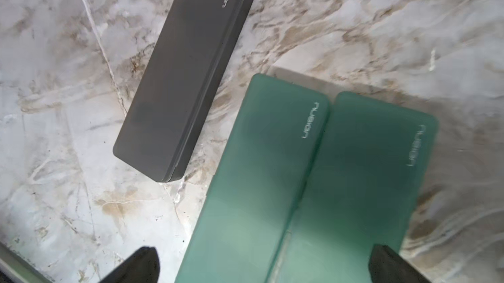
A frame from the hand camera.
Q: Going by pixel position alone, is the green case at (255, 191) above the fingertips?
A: yep
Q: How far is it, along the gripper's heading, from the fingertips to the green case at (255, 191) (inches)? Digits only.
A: 2.9
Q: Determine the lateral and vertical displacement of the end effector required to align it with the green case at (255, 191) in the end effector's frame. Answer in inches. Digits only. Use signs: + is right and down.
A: (-0.3, 1.2)
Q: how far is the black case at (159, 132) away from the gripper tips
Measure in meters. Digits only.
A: 0.158
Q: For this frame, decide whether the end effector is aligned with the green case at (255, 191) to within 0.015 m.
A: nope
